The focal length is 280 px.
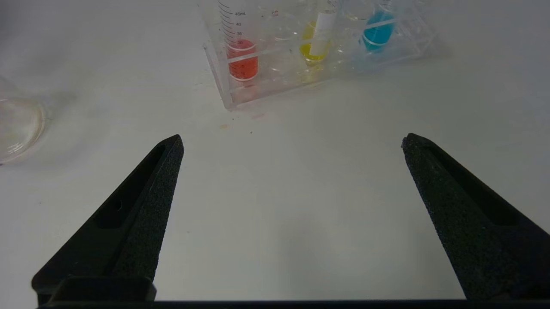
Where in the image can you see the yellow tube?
[316, 43]

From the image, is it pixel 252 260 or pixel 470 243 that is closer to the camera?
pixel 470 243

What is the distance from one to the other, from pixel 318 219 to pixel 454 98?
0.714 feet

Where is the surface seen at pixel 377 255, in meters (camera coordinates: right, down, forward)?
(0.094, 0.091, 0.244)

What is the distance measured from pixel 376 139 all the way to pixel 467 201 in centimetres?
21.7

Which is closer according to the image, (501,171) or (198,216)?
(198,216)

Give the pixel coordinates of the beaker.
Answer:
[18,125]

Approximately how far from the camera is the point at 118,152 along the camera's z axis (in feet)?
0.87

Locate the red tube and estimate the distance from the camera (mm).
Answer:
(242, 62), 280 mm

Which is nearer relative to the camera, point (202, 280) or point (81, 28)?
point (202, 280)

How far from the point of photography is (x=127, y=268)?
0.235 ft

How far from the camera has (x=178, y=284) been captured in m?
0.23

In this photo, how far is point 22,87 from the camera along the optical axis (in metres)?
0.28

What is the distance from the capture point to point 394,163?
0.28 metres

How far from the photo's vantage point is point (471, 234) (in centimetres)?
7.8

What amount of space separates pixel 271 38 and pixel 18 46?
0.28m

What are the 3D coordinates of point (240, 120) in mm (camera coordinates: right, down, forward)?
(-33, -33, 288)

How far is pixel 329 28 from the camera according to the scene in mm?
262

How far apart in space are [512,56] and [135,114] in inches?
17.97

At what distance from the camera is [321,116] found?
0.30 metres
